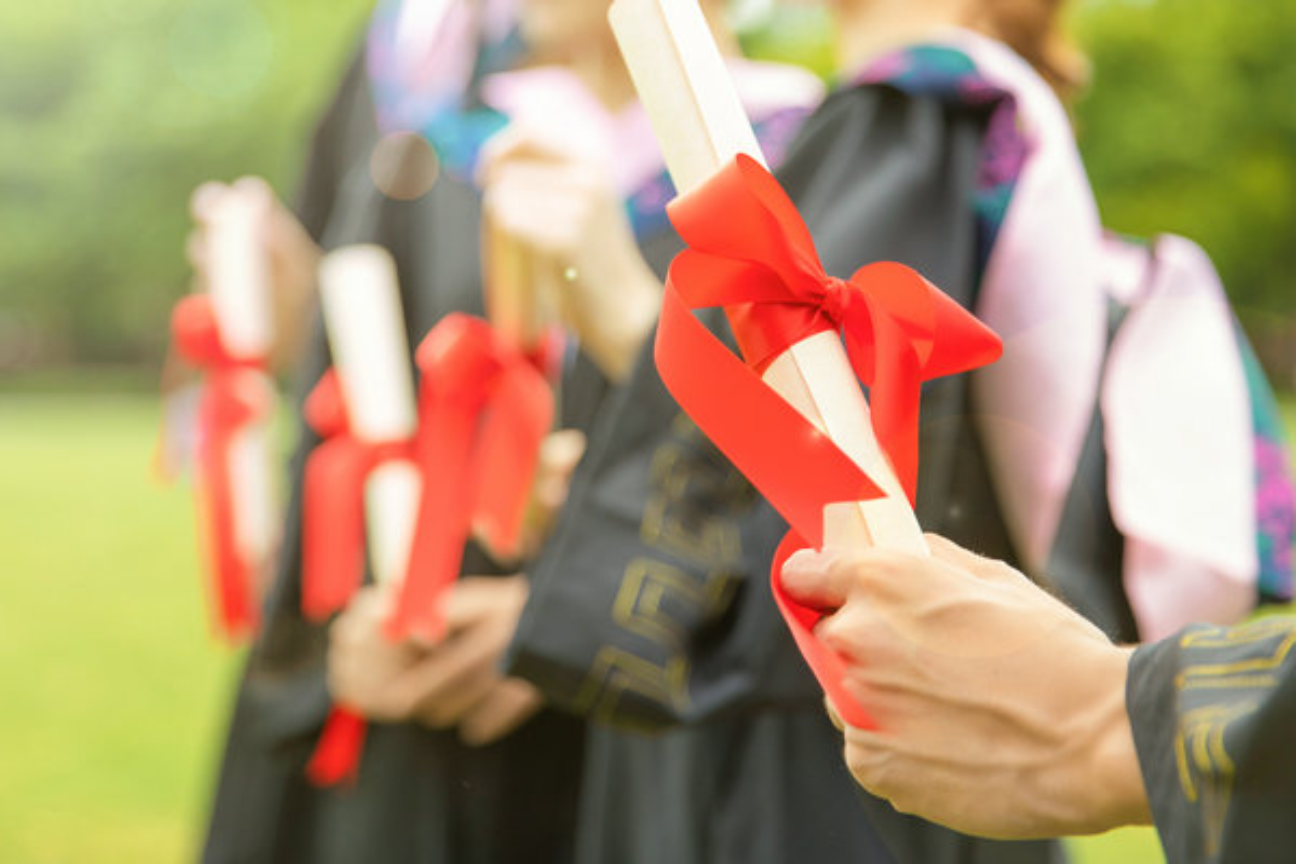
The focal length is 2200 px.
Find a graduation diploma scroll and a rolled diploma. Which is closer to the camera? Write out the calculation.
Graduation diploma scroll: pixel (359, 463), depth ≈ 104.9 cm
Rolled diploma: pixel (251, 346), depth ≈ 122.1 cm
Compare the depths: 104.9 < 122.1
Answer: graduation diploma scroll
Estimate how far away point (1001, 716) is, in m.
0.617
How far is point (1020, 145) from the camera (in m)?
0.836
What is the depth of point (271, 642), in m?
1.104
